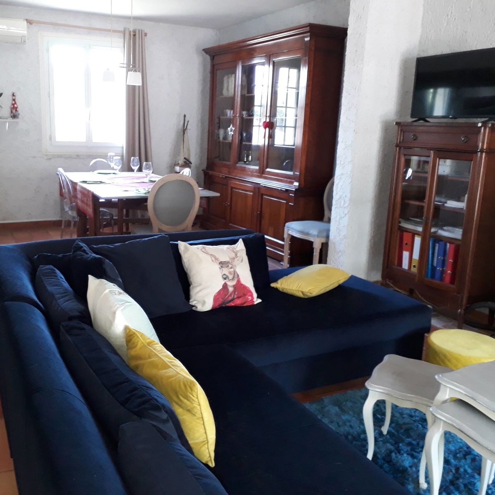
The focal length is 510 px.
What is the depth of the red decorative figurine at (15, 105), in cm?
587.1
